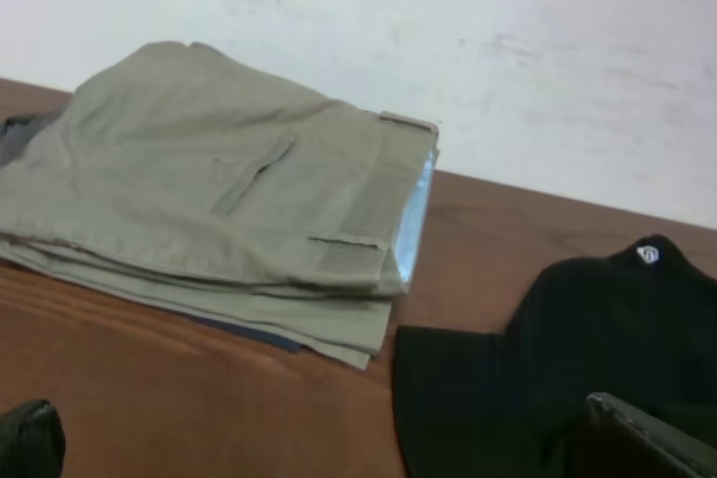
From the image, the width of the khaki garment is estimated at 26.0cm.
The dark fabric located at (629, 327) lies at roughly 39.6cm from the camera.
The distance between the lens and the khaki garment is 36.9cm.
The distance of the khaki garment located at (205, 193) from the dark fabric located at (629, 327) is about 32.0cm.
